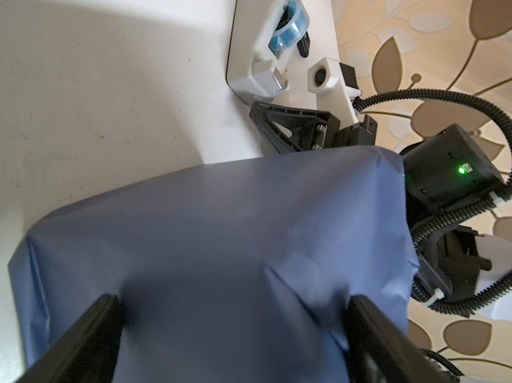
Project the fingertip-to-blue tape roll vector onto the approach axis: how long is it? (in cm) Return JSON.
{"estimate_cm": 22.3}
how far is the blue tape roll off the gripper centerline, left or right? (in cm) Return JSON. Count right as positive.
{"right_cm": 5.6}
